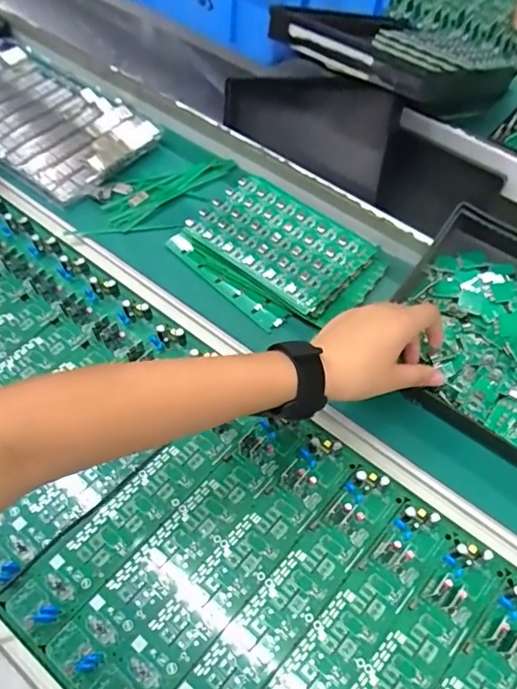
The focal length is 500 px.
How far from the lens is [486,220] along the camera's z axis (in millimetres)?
473

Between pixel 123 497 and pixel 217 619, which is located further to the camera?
pixel 123 497

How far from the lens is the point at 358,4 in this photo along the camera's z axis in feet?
2.319

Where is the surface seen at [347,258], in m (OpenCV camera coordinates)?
(0.089, -0.080, 0.523)

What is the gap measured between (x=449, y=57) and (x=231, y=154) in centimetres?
25.4

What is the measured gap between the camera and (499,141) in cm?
62.3

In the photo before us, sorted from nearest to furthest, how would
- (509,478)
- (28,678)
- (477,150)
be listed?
1. (28,678)
2. (509,478)
3. (477,150)

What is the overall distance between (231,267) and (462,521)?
12.76 inches

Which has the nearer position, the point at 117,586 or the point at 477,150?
the point at 117,586

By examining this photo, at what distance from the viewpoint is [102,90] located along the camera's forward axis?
2.332ft

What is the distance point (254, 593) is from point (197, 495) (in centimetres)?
9.5

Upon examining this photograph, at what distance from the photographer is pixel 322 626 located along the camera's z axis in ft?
1.140

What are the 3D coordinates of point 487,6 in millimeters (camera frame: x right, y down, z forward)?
(341, -485, 851)

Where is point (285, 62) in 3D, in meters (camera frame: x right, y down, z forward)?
(0.032, -0.315, 0.653)

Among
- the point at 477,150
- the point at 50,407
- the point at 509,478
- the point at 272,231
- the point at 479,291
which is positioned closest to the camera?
the point at 50,407

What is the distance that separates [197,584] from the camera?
1.204 feet

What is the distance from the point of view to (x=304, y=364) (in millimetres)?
351

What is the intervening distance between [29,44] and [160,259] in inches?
17.66

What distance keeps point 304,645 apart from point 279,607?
0.106ft

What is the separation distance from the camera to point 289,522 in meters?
0.396

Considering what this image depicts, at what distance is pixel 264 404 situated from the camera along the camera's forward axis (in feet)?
1.138

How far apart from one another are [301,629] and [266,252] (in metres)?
0.354

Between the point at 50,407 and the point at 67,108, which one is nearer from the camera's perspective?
the point at 50,407
